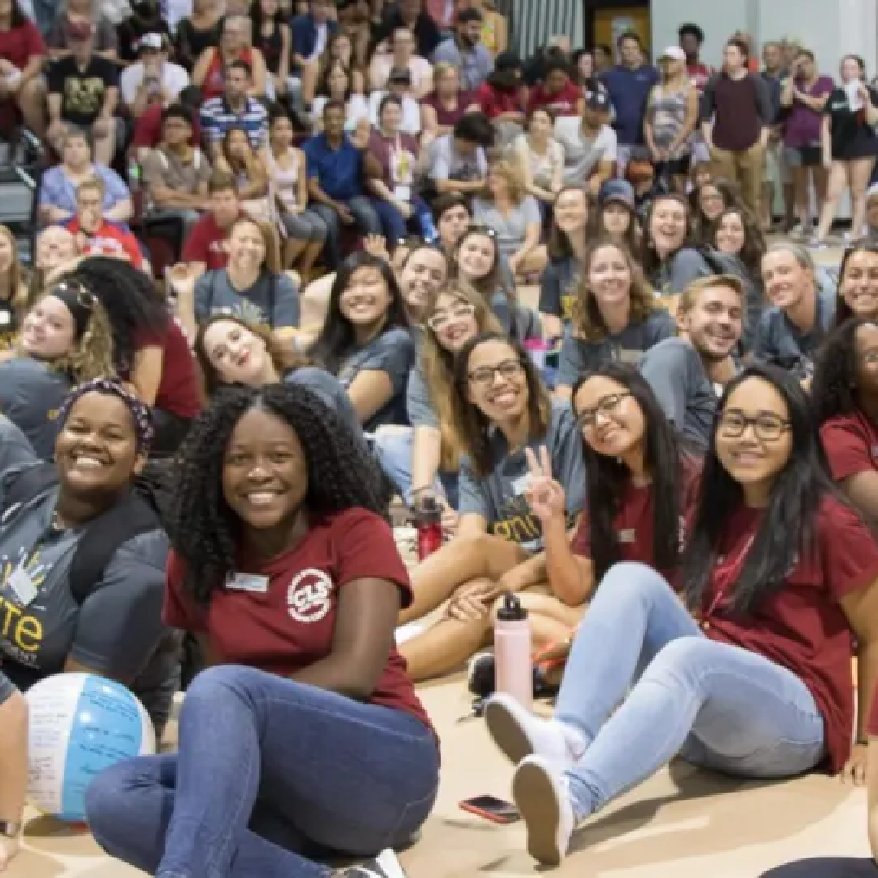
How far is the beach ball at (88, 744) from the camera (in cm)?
460.2
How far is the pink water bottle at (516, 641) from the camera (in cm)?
508.2
